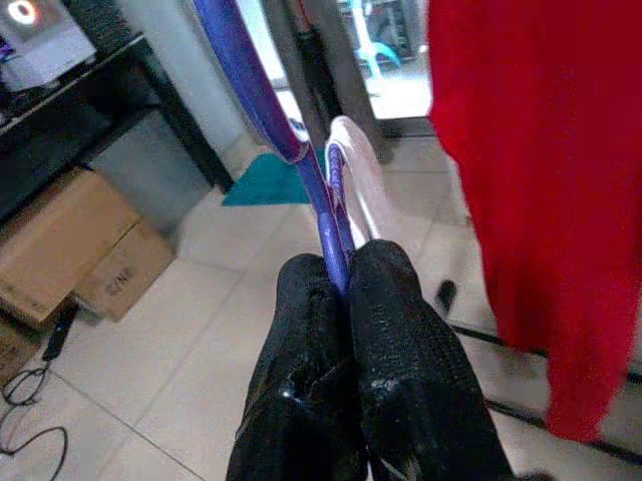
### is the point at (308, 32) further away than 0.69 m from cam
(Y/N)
Y

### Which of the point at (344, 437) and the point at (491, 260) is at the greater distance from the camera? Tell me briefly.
Probably the point at (491, 260).

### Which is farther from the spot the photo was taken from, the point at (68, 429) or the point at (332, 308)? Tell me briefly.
The point at (68, 429) is farther.

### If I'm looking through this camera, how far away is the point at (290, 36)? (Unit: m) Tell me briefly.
Estimated at 1.18 m.

